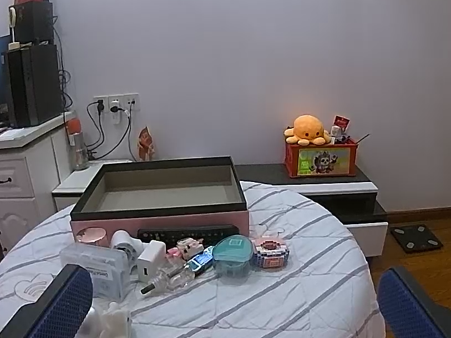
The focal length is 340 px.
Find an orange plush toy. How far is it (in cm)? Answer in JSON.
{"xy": [308, 129], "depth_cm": 150.9}
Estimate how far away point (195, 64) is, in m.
1.602
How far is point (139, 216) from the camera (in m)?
0.498
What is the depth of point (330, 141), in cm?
156.3
